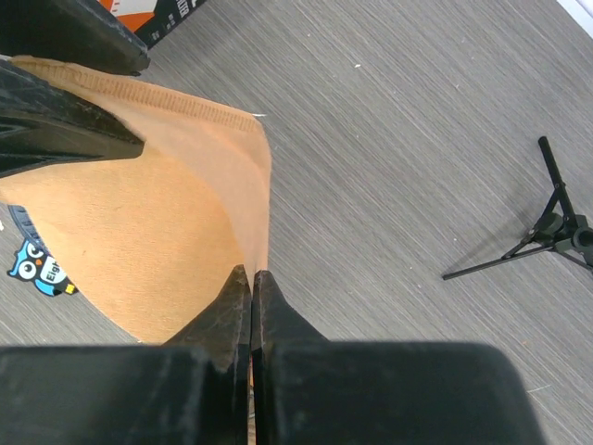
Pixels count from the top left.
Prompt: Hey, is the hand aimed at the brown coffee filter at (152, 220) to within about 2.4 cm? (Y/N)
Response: N.

